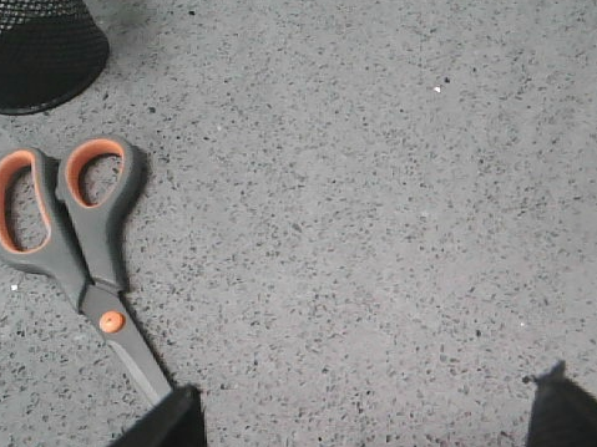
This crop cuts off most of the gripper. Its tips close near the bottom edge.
Does the end effector need a leftward or rightward shift to align with the scissors handle seen at (55, 259)? Left.
What is the distance between the camera and the scissors handle seen at (55, 259), in inches? 11.3 inches.
